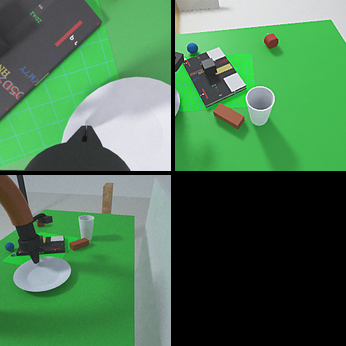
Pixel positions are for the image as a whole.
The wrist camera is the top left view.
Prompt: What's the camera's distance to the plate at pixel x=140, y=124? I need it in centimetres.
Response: Around 15.9 centimetres.

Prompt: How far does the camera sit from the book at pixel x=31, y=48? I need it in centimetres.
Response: Around 13.5 centimetres.

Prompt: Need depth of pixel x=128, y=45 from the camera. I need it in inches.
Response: Around 5.9 inches.

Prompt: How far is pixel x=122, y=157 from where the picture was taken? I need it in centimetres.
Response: Around 16.5 centimetres.

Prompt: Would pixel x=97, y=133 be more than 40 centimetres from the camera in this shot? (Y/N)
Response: N.

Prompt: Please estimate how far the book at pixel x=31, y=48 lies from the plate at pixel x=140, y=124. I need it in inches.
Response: Around 7.3 inches.

